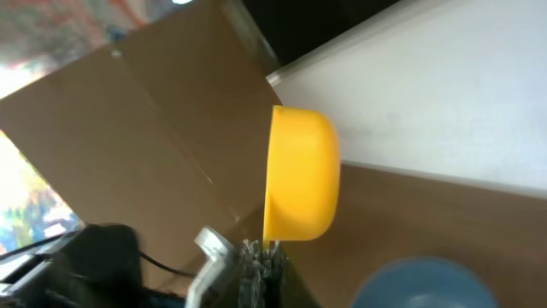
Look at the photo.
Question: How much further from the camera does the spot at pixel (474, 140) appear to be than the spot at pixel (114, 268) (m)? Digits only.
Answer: 0.300

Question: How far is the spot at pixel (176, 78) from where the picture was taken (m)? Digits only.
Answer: 0.962

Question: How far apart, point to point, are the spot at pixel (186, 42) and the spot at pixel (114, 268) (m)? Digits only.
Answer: 0.908

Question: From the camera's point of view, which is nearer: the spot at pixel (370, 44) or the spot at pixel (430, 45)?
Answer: spot at pixel (430, 45)

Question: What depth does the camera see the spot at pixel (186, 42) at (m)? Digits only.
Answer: 0.968

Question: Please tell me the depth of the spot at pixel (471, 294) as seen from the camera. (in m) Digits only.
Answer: 0.325

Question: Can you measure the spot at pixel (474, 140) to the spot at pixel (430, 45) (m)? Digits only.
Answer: 0.199

